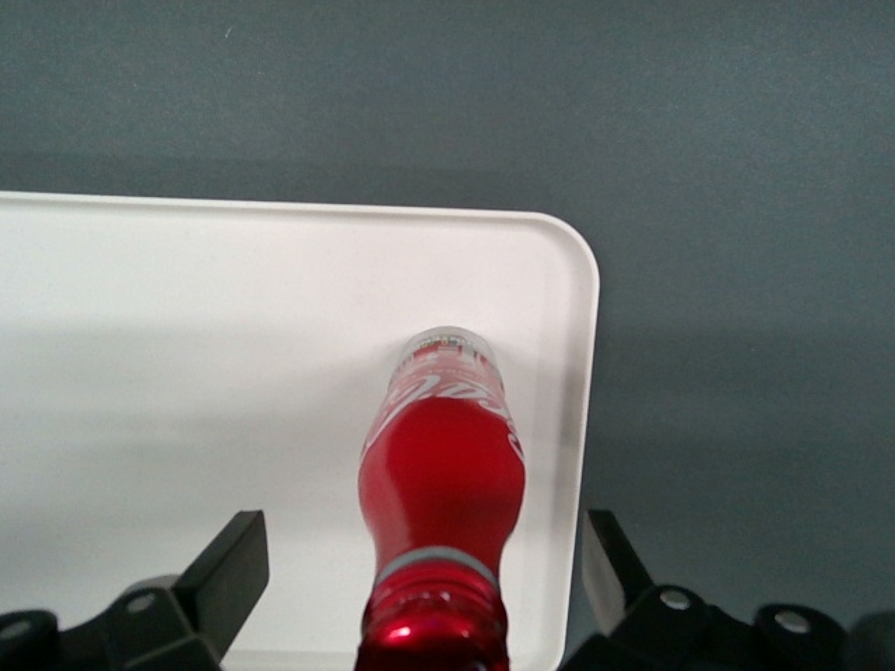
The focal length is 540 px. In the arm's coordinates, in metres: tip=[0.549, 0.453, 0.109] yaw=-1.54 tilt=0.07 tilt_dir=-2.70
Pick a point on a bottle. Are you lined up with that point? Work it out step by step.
Bottle: pixel (442, 469)
Where the gripper would land: (429, 391)
Offset right in the picture ≈ 0.007 m
Offset up in the picture ≈ 0.020 m (measured in the arm's xy plane; from this camera angle, the point appears below the landing spot)
Picture right, in the arm's axes = (cos(yaw), sin(yaw)) = (cos(-1.54), sin(-1.54)) = (0.031, -1.000)
Picture up, in the arm's axes = (-sin(yaw), cos(yaw)) = (1.000, 0.031)
Move = offset right * picture right + offset up * picture up = 0.007 * (0.031, -1.000) + 0.020 * (1.000, 0.031) = (0.020, -0.006) m
New position = tip + move = (0.549, 0.453) + (0.020, -0.006) = (0.569, 0.447) m
Distance to move = sqrt(0.020^2 + (-0.006)^2) = 0.021 m
Lined up (within 0.02 m)? 0.021 >= 0.02, so no
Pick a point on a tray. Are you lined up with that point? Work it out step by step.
Tray: pixel (200, 350)
Where the gripper would land: (429, 391)
Offset right in the picture ≈ -0.115 m
Offset up in the picture ≈ 0.025 m
Picture right, in the arm's axes = (cos(yaw), sin(yaw)) = (cos(-1.54), sin(-1.54)) = (0.031, -1.000)
Picture up, in the arm's axes = (-sin(yaw), cos(yaw)) = (1.000, 0.031)
Move = offset right * picture right + offset up * picture up = -0.115 * (0.031, -1.000) + 0.025 * (1.000, 0.031) = (0.021, 0.116) m
New position = tip + move = (0.549, 0.453) + (0.021, 0.116) = (0.570, 0.569) m
Distance to move = sqrt(0.021^2 + 0.116^2) = 0.118 m
Lined up (within 0.02 m)? 0.118 >= 0.02, so no
